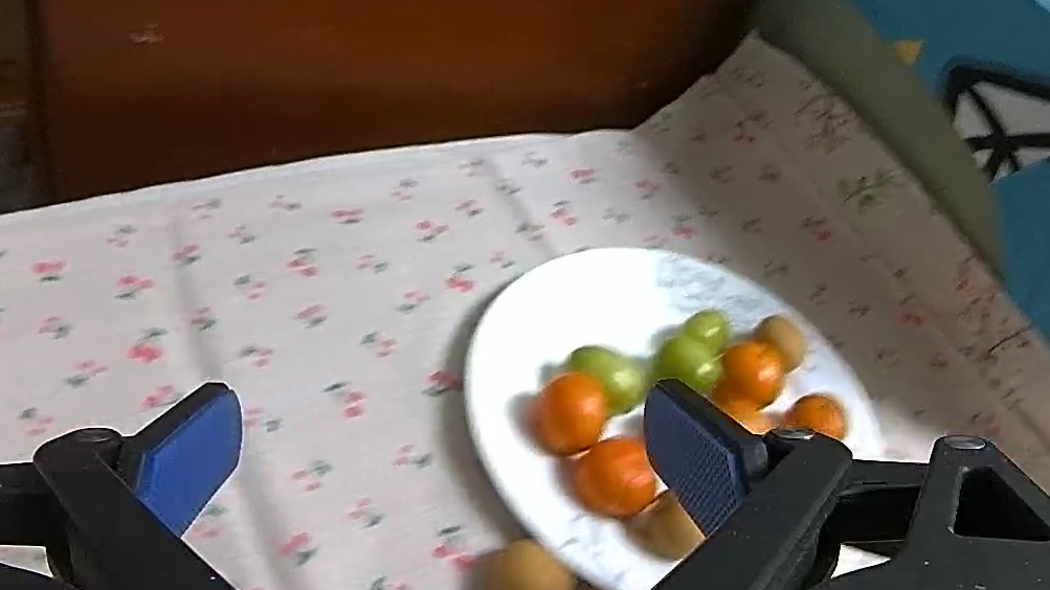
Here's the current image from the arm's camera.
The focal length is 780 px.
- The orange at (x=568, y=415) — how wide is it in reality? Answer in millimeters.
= 29
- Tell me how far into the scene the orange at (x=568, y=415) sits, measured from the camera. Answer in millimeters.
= 295
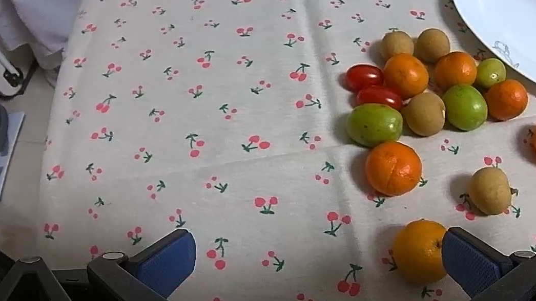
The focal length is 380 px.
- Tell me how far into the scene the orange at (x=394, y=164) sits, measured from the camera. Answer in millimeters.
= 213
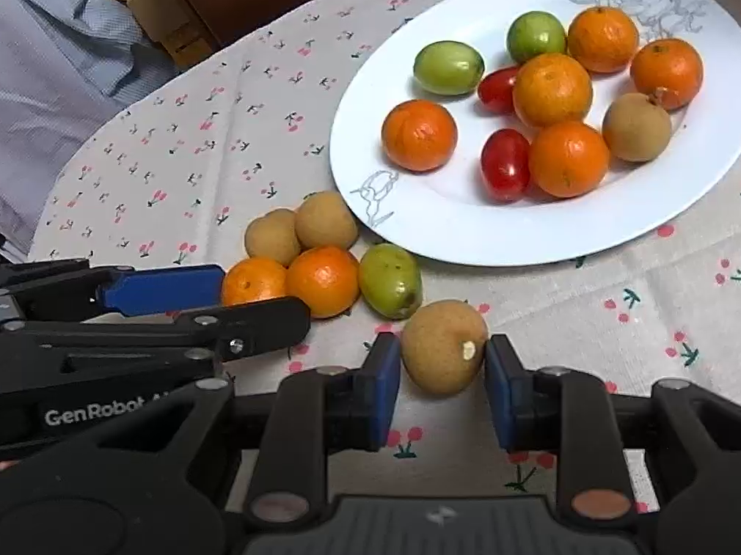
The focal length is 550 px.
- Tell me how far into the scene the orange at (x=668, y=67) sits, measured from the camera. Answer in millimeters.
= 199
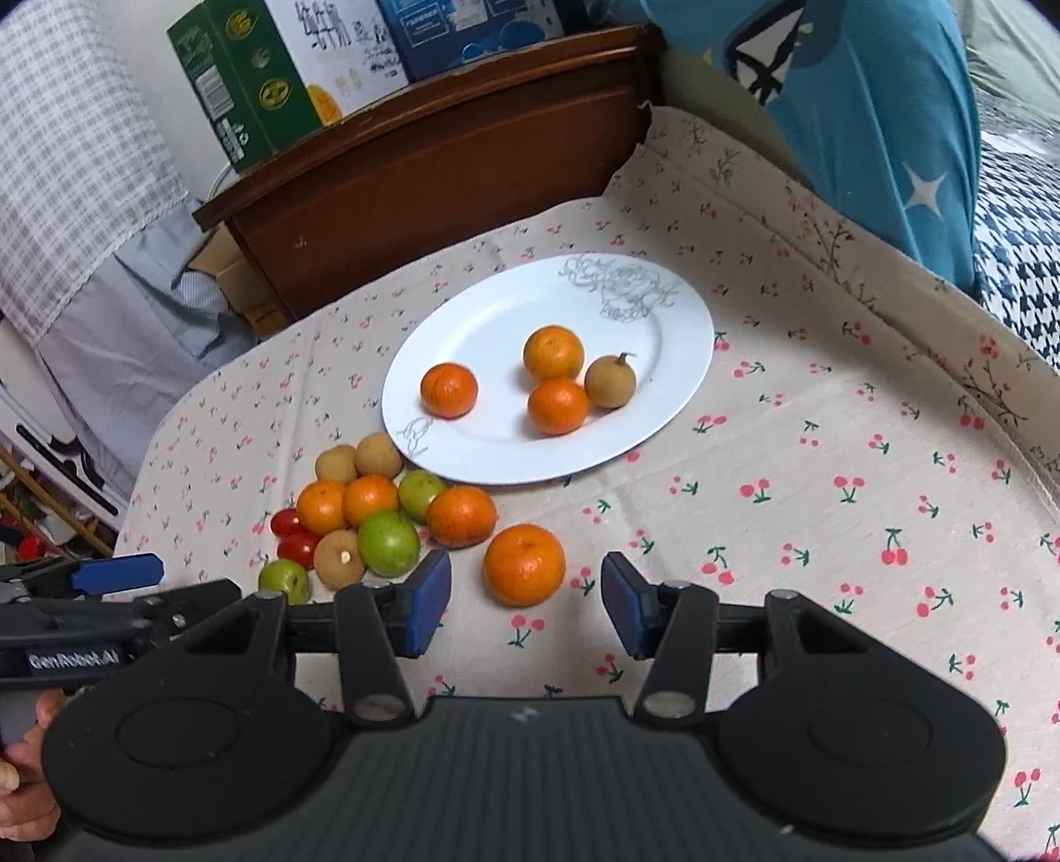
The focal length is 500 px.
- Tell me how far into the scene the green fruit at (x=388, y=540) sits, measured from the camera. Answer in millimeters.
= 219
